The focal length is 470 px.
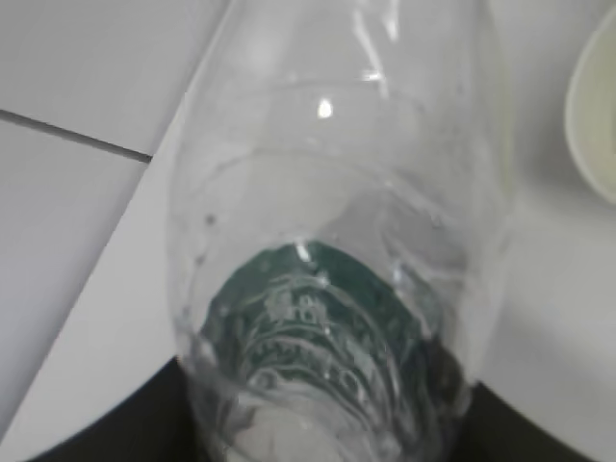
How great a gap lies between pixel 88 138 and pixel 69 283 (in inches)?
5.78

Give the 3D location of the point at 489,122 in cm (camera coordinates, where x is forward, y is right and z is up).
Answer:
(26.8, 10.2, 5.2)

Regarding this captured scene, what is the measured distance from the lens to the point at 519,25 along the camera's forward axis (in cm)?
25.9

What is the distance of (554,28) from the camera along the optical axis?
0.247m

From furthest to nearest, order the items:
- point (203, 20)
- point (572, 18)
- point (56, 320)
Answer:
point (56, 320) → point (203, 20) → point (572, 18)

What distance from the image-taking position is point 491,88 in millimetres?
270

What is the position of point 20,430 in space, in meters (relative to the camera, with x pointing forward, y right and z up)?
(0.504, -0.304, -0.228)

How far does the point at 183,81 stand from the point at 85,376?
11.41 inches

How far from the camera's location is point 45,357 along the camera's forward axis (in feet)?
1.553

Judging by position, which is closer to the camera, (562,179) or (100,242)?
(562,179)

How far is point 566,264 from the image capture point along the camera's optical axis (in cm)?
22.0

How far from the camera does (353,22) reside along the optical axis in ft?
1.104

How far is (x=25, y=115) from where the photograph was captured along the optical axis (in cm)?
34.3

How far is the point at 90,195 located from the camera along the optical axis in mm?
410

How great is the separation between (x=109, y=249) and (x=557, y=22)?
0.413 metres

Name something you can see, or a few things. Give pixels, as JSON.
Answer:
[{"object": "clear bottle", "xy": [336, 241]}]

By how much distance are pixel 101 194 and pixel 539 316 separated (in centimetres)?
35.3

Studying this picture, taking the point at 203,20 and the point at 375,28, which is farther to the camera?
the point at 203,20
